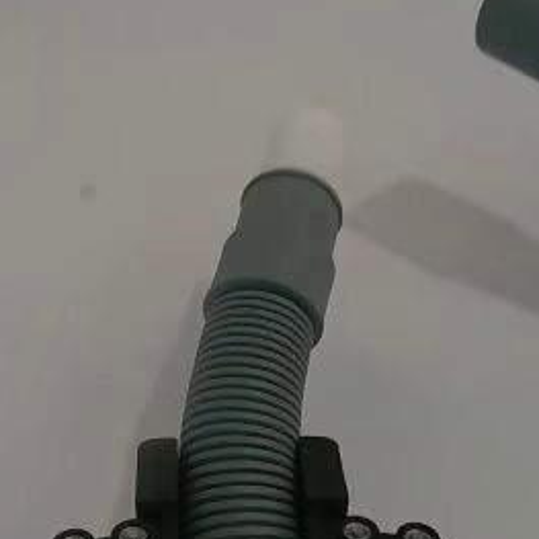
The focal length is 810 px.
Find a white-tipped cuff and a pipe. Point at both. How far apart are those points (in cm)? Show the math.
White-tipped cuff: pixel (279, 255), depth ≈ 16.2 cm
Pipe: pixel (251, 417), depth ≈ 14.6 cm
Gap across the image ≈ 3.2 cm
Depth gap = 16.2 - 14.6 = 1.6 cm
Distance = √(gap across the image² + depth gap²) = √(3.2² + 1.6²) = 3.6 cm
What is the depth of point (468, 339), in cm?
21.3
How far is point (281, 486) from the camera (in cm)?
14.2
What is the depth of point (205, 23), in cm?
32.9
